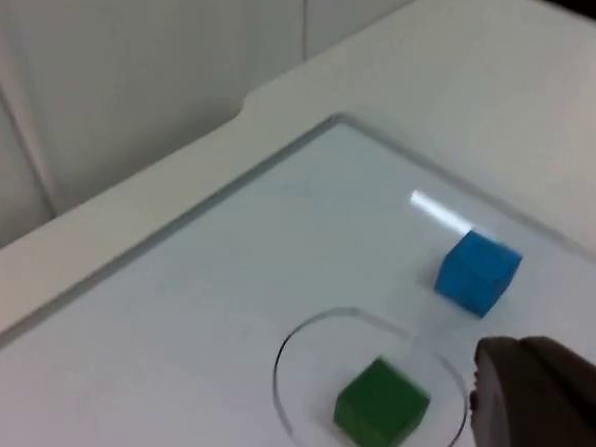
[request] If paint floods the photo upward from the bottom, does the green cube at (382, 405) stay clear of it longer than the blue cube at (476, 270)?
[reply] no
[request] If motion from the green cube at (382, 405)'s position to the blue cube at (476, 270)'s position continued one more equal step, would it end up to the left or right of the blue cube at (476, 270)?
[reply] right
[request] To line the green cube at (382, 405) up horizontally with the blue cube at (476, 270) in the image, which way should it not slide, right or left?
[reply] left
